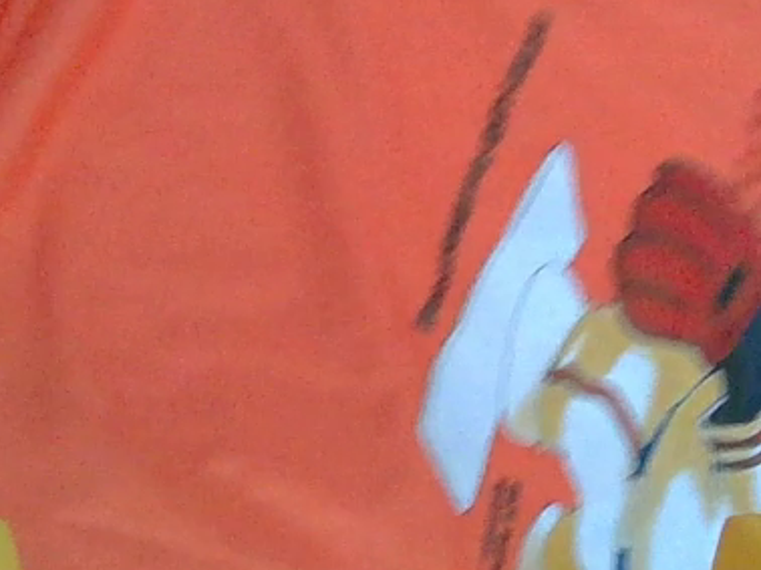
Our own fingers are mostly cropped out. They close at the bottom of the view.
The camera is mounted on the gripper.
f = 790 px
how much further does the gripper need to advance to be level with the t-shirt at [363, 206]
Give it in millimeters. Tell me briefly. Around 147 mm to go.
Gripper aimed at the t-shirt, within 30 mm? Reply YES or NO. YES.
